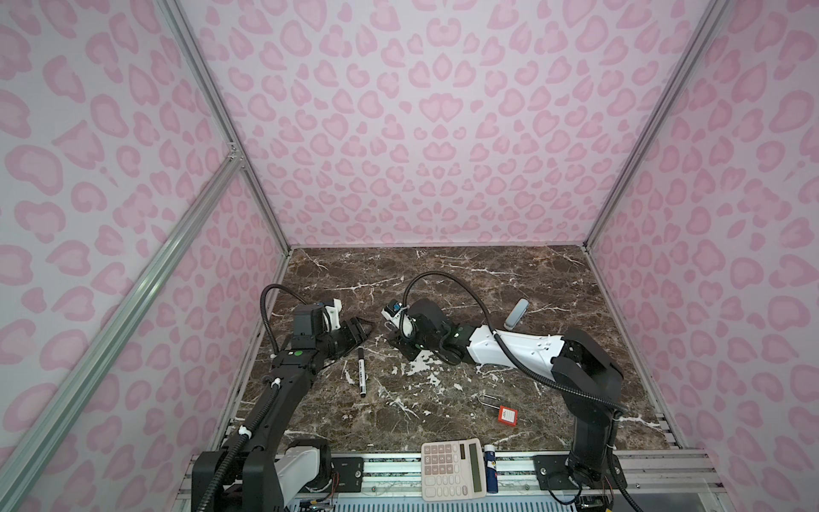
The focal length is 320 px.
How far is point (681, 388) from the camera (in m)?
0.85
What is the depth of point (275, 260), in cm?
122.5
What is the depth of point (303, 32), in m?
0.76
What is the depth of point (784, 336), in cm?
61.7
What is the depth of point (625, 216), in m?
1.07
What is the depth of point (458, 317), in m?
1.02
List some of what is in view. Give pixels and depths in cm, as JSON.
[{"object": "blue white glue stick", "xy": [491, 475], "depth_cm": 72.4}, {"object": "aluminium front rail", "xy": [389, 475], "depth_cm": 76.1}, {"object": "pink white calculator", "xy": [450, 471], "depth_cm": 73.7}]
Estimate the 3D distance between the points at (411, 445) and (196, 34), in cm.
110.9
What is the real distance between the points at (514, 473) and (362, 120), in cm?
100.7
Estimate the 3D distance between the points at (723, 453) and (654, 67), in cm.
94.5
